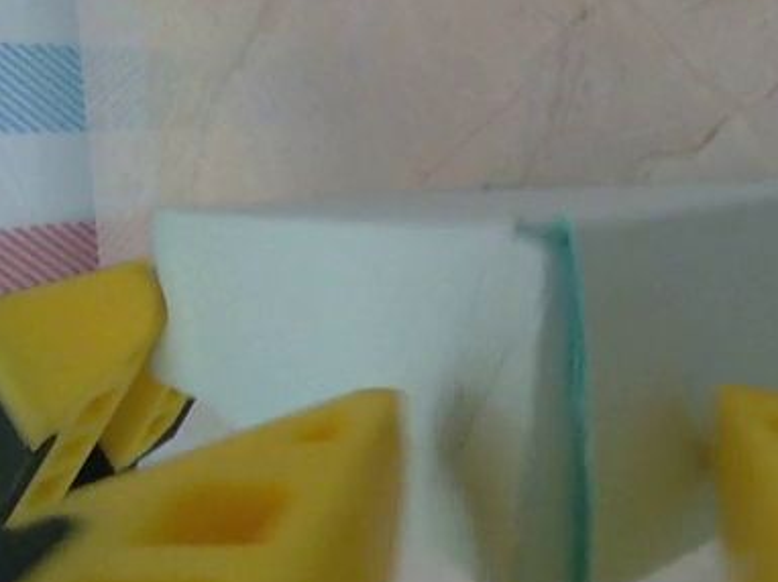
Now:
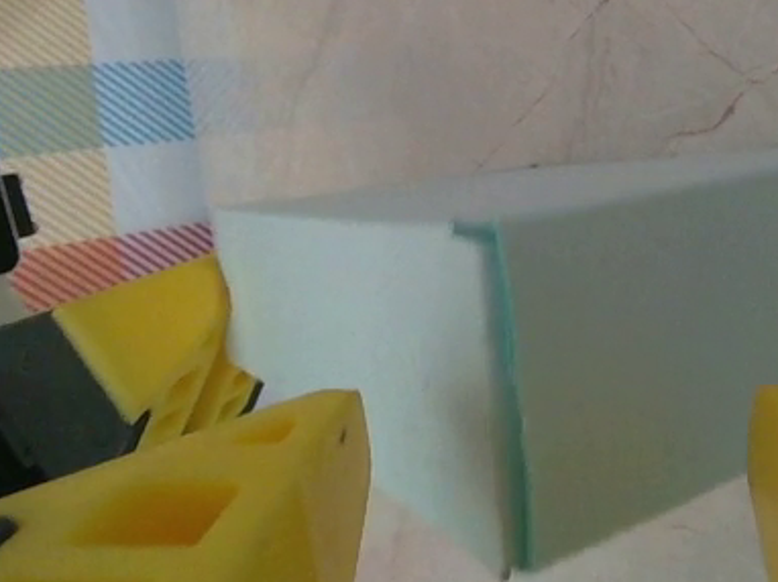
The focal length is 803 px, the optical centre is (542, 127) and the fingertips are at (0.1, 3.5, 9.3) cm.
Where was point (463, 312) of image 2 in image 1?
[511, 318]
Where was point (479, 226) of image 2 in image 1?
[549, 229]
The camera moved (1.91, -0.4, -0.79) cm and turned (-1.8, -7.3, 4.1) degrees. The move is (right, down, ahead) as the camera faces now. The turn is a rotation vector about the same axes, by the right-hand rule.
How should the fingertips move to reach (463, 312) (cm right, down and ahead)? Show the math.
Same point in image 1: (511, 318)
Lens distortion: small
Without the rotation = (511, 318) rotated by (1.8, 7.3, -4.1) degrees = (626, 290)
Parallax in x = 626 - 463 = 163 px
Pixels from centre = 626 - 542 = 84 px
Depth = (focal length × move right - pixels from centre × move ahead) / parallax = (803 × 1.91 - 84 × (-0.79)) / 163 = (1533.73 - (-66.36)) / 163 = 1600.09 / 163 = 9.8 cm
Right of the camera = (x - centre x) × depth / focal length = (463 - 542) × 9.8 / 803 = -1.0 cm
Down from the camera = (y - centre y) × depth / focal length = (312 - 127) × 9.8 / 803 = 2.3 cm
Offset = (right, down, depth) - fingertips = (-1.0, 2.3, 9.8) - (0.1, 3.5, 9.3) = (-1.1, -1.2, 0.5) cm
Between the fingers? maybe
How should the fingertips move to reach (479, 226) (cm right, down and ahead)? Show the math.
Same point in image 1: (549, 229)
Lens distortion: small
Without the rotation = (549, 229) rotated by (1.8, 7.3, -4.1) degrees = (658, 200)
Parallax in x = 658 - 479 = 179 px
Pixels from centre = 658 - 542 = 116 px
Depth = (focal length × move right - pixels from centre × move ahead) / parallax = (803 × 1.91 - 116 × (-0.79)) / 179 = (1533.73 - (-91.64)) / 179 = 1625.37 / 179 = 9.1 cm
Right of the camera = (x - centre x) × depth / focal length = (479 - 542) × 9.1 / 803 = -0.7 cm
Down from the camera = (y - centre y) × depth / focal length = (226 - 127) × 9.1 / 803 = 1.1 cm
Offset = (right, down, depth) - fingertips = (-0.7, 1.1, 9.1) - (0.1, 3.5, 9.3) = (-0.8, -2.4, -0.2) cm
Between the fingers? no
